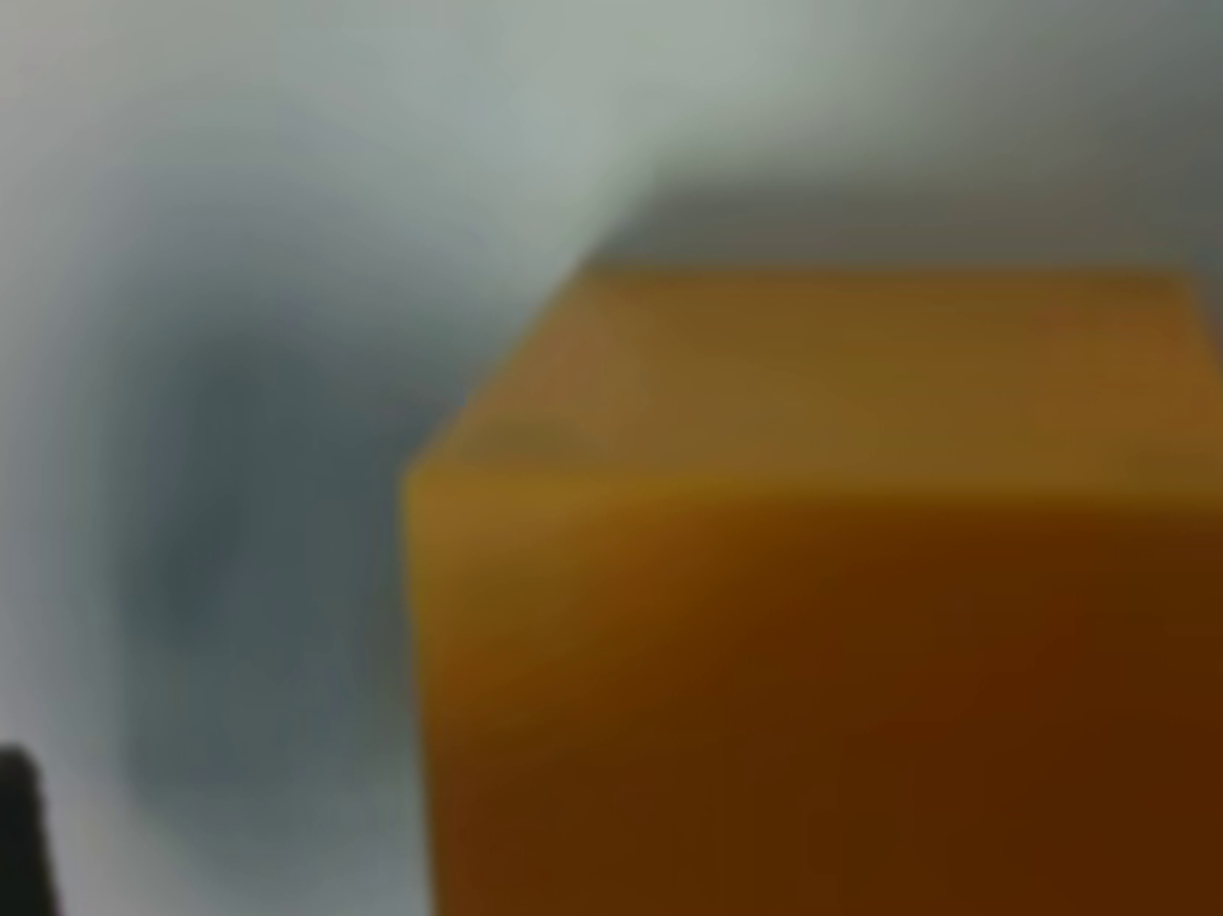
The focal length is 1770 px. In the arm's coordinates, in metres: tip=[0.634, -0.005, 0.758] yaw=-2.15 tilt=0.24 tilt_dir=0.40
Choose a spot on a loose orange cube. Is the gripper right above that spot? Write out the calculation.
Loose orange cube: at (844, 652)
Going straight down, the gripper lands at: (717, 826)
Offset right in the image ≈ 0.011 m
Offset up in the image ≈ 0.024 m
Image right, in the arm's axes = (cos(yaw), sin(yaw)) = (cos(-2.15), sin(-2.15)) = (-0.547, -0.837)
Image up, in the arm's axes = (-sin(yaw), cos(yaw)) = (0.837, -0.547)
Move = offset right × image right + offset up × image up = 0.011 × (-0.547, -0.837) + 0.024 × (0.837, -0.547) = (0.014, -0.022) m
New position = tip + move = (0.634, -0.005) + (0.014, -0.022) = (0.648, -0.027) m
Distance to move = √(0.014² + (-0.022)²) = 0.026 m
Lined up (within 0.02 m)? 0.026 ≥ 0.02, so no
